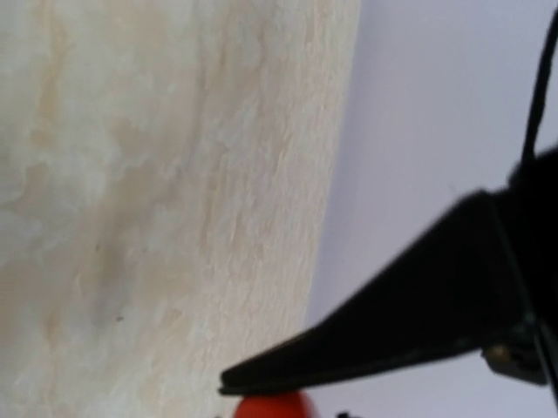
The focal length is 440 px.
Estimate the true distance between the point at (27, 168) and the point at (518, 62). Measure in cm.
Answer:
It's about 60.1 cm.
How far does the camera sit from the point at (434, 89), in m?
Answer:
Looks like 0.577 m.
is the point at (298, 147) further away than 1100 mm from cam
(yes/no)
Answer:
no
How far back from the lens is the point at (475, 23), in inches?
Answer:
Close to 21.8 in.
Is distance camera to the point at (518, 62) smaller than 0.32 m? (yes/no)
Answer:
no
